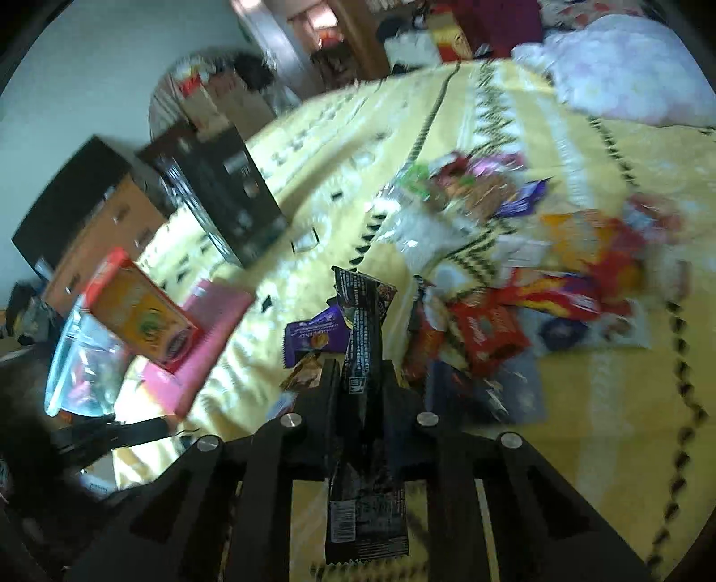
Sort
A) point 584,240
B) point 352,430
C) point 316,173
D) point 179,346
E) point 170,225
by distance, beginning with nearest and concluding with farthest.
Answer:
point 352,430, point 584,240, point 179,346, point 316,173, point 170,225

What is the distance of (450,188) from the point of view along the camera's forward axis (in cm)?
28.4

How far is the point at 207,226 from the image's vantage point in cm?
33.9

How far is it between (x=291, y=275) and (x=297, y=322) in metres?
0.080

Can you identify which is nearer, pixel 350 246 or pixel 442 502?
pixel 442 502

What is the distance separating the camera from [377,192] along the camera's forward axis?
1.120ft

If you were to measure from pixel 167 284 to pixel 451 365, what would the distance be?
518mm

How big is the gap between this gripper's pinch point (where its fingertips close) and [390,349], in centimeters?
7.9

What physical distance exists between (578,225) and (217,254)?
0.497 m

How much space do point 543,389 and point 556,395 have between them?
0.037ft

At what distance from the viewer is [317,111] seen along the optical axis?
836mm

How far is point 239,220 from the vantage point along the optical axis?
1.118 ft

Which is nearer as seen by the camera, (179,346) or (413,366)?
(413,366)

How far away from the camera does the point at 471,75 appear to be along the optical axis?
60.4cm

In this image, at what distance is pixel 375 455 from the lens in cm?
8.4

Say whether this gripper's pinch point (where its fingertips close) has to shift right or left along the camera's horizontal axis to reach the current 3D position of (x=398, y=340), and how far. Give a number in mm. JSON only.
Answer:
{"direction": "right", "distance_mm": 31}

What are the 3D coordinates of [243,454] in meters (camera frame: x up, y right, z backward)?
(-0.045, -0.033, -0.065)

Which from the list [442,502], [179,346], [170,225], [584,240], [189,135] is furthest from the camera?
[189,135]

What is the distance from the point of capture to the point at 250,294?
322mm

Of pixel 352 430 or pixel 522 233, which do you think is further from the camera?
pixel 522 233

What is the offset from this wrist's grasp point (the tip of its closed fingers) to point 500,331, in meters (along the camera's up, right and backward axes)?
(0.014, 0.098, -0.041)

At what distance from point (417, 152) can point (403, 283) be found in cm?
26.2

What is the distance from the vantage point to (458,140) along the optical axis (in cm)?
36.8

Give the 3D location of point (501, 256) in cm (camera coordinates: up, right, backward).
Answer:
(3.7, 12.6, -21.5)

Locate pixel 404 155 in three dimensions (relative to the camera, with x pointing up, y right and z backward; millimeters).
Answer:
(226, 75, -389)

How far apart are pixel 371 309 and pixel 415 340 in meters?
0.084

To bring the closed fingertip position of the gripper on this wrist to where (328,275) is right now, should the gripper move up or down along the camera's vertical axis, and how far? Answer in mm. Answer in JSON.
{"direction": "up", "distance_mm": 61}
